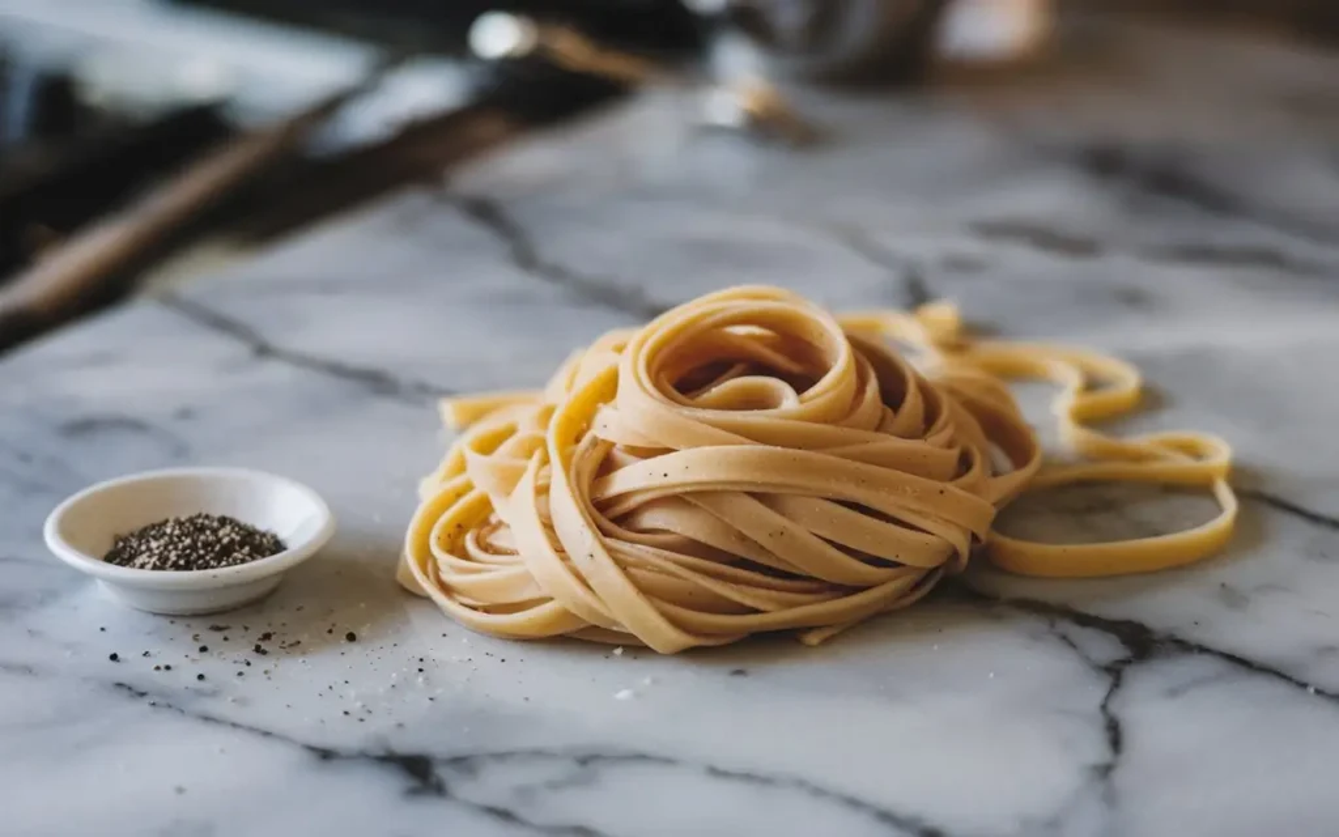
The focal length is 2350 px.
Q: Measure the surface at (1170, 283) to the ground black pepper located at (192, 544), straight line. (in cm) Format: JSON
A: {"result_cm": 37.2}
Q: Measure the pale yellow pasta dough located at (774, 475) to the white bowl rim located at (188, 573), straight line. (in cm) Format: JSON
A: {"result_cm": 14.0}
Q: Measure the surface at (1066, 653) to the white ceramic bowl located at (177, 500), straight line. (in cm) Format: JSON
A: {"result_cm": 22.5}
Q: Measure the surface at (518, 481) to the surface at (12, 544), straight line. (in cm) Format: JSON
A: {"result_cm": 13.1}
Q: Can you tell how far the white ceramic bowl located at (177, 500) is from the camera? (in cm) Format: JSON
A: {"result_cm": 59.7}
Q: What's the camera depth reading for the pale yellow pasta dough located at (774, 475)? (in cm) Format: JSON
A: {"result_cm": 55.9}
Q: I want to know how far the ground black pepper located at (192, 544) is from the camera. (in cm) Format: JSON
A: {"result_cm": 56.9}
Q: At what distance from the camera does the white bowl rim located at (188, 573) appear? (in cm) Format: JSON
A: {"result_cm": 55.1}
